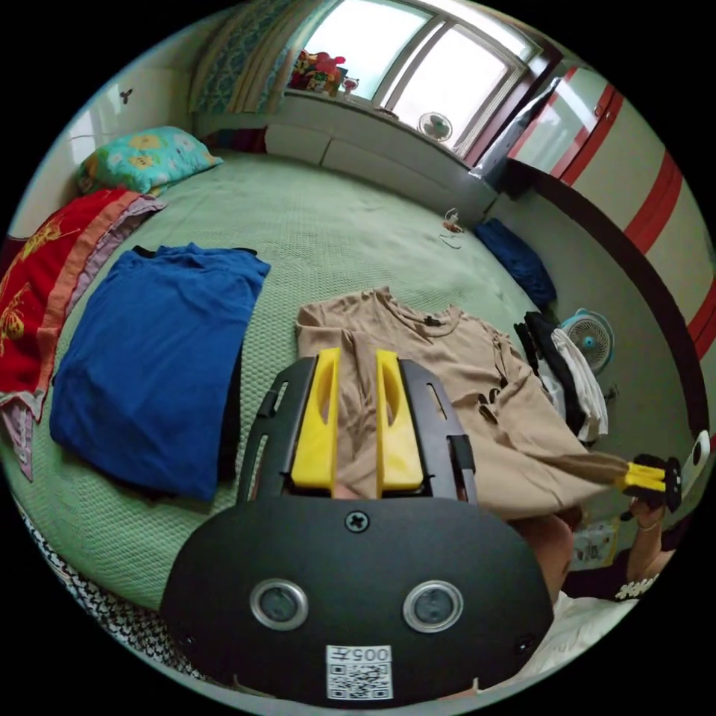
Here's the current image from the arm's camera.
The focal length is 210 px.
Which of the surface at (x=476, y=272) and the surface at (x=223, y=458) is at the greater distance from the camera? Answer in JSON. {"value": "surface at (x=476, y=272)"}
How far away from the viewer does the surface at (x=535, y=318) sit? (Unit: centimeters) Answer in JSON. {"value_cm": 58.8}
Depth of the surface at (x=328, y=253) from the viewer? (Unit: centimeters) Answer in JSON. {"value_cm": 48.0}
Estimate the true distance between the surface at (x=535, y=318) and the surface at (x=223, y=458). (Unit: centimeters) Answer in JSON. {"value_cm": 92.6}
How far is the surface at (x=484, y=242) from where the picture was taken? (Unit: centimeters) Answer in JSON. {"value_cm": 154.7}
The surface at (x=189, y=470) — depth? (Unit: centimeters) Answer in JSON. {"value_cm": 16.8}
